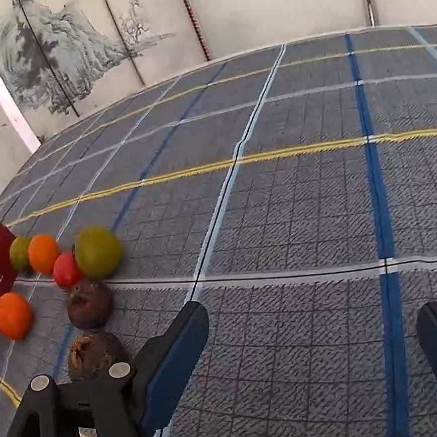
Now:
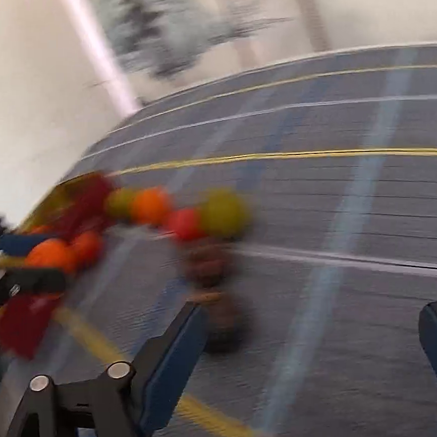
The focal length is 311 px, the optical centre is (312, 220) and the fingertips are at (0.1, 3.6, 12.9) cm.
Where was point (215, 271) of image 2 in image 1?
[93, 312]
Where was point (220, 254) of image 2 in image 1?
[95, 295]
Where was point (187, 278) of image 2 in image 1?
[72, 324]
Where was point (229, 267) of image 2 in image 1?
[109, 306]
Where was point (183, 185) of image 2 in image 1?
[68, 226]
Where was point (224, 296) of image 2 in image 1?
[99, 339]
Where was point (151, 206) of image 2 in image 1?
[40, 253]
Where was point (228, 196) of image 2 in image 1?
[103, 231]
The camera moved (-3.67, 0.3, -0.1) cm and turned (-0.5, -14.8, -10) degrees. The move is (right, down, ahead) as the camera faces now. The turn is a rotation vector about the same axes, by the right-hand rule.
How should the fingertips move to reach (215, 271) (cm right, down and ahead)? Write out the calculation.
In image 1: (93, 312)
Lens distortion: too large to triangulate
Estimated depth ≈ 18.0 cm
Right of the camera ≈ -5.9 cm
Down from the camera ≈ 3.1 cm
Offset = (right, down, depth) - fingertips = (-5.9, 3.1, 18.0) - (0.1, 3.6, 12.9) = (-6.0, -0.5, 5.1) cm
Is that point where the fingertips would close? no
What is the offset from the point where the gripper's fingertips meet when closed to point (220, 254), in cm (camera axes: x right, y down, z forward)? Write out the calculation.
In image 1: (95, 295)
Lens distortion: too large to triangulate
Estimated depth ≈ 18.6 cm
Right of the camera ≈ -5.7 cm
Down from the camera ≈ 2.1 cm
Offset = (right, down, depth) - fingertips = (-5.7, 2.1, 18.6) - (0.1, 3.6, 12.9) = (-5.8, -1.5, 5.7) cm
Is that point where the fingertips would close? no
